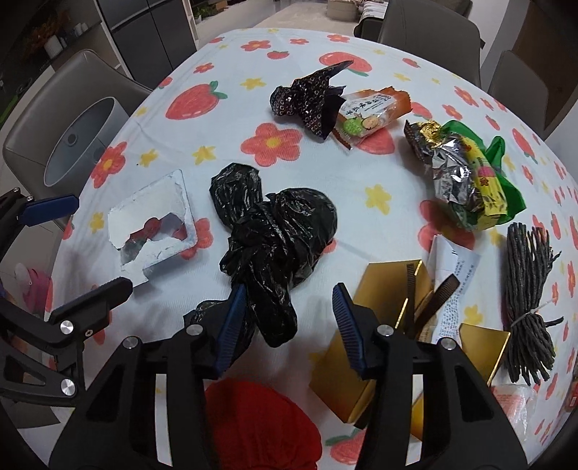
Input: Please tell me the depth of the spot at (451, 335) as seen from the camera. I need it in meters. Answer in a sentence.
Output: I'd estimate 0.126 metres.
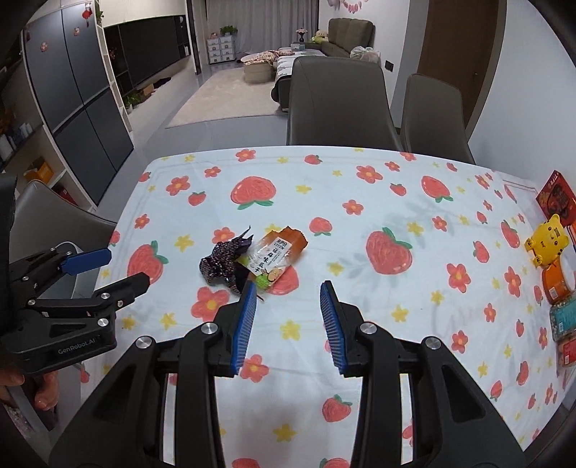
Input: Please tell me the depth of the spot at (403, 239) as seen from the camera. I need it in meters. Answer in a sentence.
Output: I'd estimate 0.317 metres.
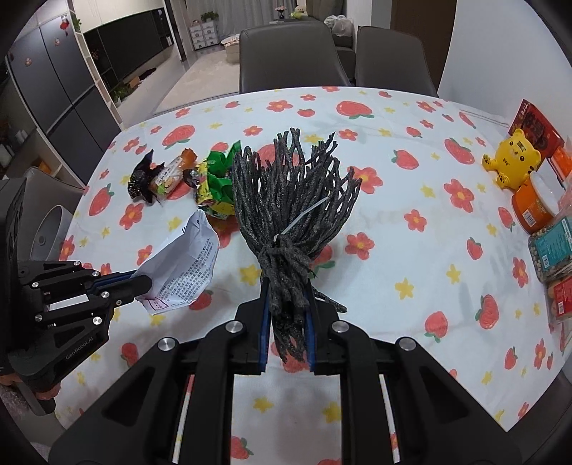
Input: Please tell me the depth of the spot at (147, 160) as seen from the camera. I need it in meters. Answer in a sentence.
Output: I'd estimate 0.294 metres.
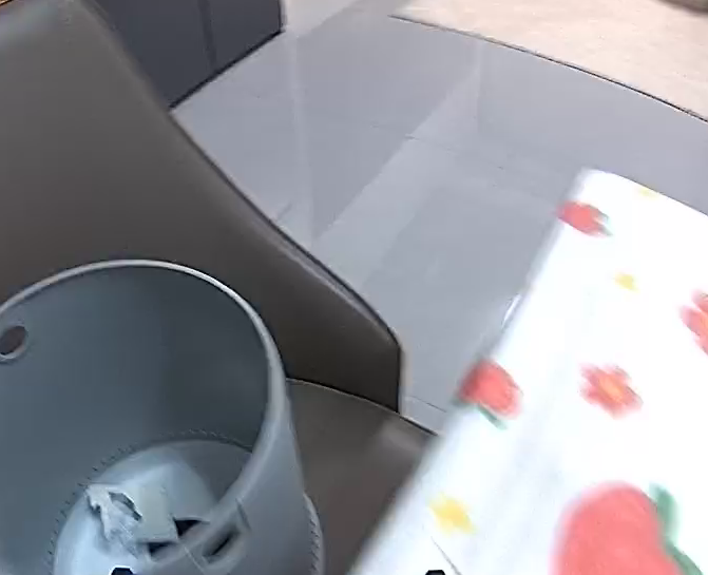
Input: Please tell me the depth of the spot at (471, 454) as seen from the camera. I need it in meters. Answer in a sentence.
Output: I'd estimate 0.302 metres.
